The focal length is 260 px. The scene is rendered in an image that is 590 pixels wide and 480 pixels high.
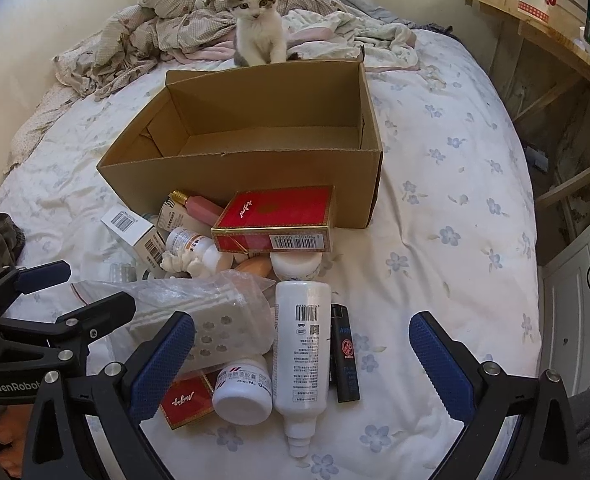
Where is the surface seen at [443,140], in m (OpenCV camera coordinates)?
(0.200, -0.134, 0.288)

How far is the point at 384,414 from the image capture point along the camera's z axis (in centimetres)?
15.3

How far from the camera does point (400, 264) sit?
0.715ft

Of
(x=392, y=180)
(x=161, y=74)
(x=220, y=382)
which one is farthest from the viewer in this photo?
(x=161, y=74)

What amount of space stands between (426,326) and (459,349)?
0.019 m

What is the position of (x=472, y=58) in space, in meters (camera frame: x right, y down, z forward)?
(0.486, -0.499, 0.447)

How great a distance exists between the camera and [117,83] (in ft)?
2.096

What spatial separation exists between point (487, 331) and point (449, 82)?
1.434 ft

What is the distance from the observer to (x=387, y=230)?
23.8 cm

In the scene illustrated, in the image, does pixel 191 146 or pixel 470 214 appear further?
pixel 191 146

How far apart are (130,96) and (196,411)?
81.1cm

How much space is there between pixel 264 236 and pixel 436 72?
48.5 cm

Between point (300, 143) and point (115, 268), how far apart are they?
0.910 feet

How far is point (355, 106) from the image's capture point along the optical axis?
0.306 meters

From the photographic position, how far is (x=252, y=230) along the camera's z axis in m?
0.184

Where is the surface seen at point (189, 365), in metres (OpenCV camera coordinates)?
(-0.070, 0.083, 0.146)

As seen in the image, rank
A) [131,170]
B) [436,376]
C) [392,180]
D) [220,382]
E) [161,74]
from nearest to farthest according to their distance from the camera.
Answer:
1. [436,376]
2. [220,382]
3. [131,170]
4. [392,180]
5. [161,74]

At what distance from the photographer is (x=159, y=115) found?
0.297 meters

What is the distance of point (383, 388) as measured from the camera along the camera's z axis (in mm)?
164

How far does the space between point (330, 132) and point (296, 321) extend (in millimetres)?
268

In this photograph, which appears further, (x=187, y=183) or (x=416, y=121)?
(x=416, y=121)

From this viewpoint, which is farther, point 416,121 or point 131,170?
point 416,121

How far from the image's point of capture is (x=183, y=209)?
226 mm
